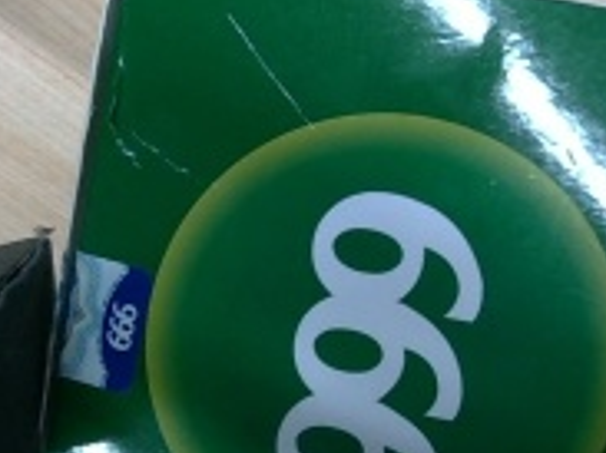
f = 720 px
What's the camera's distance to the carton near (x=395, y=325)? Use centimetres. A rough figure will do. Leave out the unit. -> 7
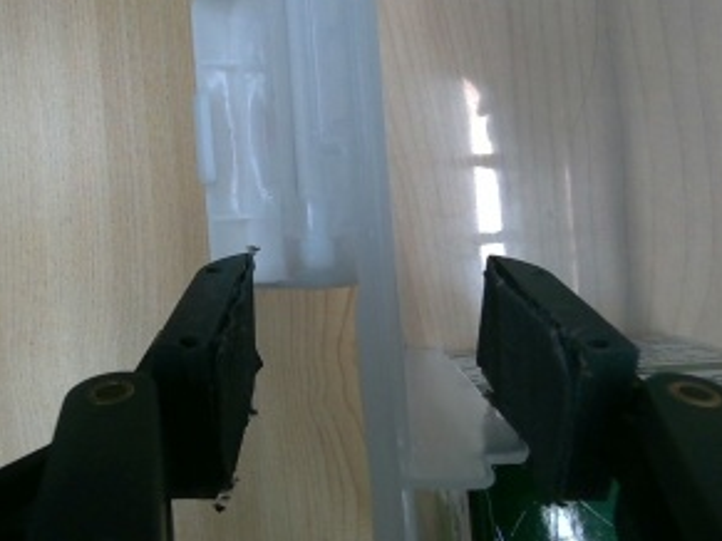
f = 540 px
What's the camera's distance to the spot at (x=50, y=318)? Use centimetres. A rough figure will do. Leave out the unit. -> 17
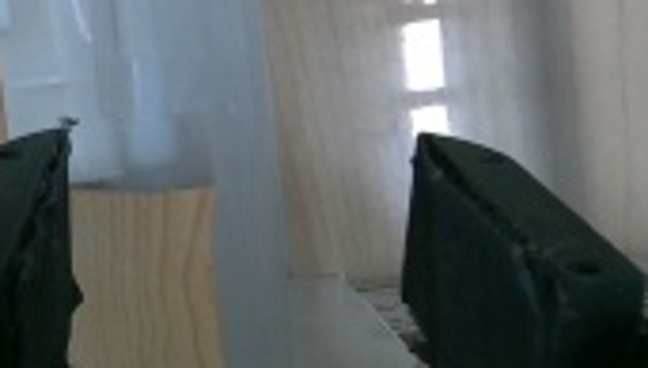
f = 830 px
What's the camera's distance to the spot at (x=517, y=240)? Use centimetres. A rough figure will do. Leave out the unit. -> 8
